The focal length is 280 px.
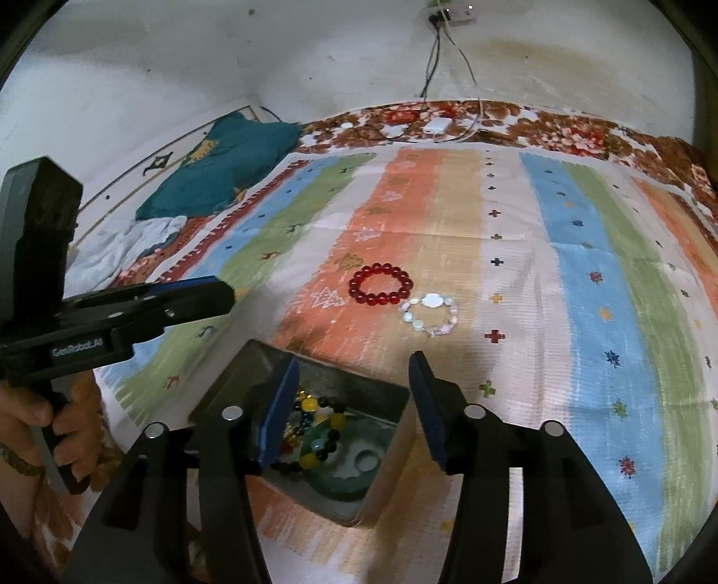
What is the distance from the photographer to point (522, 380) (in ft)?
0.648

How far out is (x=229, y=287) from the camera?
0.467 ft

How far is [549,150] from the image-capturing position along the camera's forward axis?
54.6 cm

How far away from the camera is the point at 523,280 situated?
0.276m

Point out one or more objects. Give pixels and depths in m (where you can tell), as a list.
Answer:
- metal box (395,444): 0.138 m
- green bangle (345,483)

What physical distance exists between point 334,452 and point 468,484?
169 millimetres

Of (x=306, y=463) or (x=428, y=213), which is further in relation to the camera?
(x=428, y=213)

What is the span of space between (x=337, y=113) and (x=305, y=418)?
118.4cm

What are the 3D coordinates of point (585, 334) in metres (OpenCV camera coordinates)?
(0.230, 0.040, 0.207)

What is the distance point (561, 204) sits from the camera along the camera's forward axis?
365mm

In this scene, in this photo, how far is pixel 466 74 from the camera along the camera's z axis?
694 millimetres

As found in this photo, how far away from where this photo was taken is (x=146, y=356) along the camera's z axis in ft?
1.022

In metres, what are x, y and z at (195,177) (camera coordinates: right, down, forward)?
(-0.496, -0.357, 0.686)

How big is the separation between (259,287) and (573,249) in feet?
1.454

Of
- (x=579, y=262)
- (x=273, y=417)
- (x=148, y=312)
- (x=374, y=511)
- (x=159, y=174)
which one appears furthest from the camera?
(x=159, y=174)

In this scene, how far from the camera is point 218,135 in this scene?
851mm

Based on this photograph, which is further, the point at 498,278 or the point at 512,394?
the point at 498,278

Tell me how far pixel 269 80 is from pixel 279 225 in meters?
1.012
